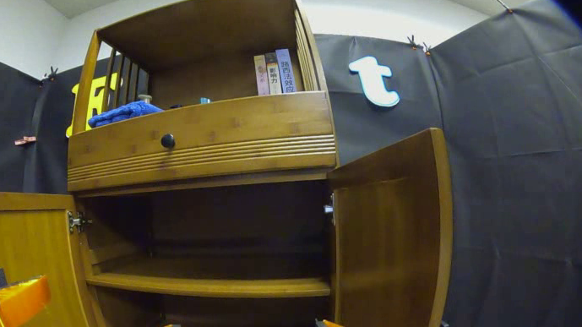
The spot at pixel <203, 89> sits 0.883 meters from the camera.
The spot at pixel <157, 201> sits 0.826 meters from the camera.
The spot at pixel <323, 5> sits 1.255 meters from the camera.
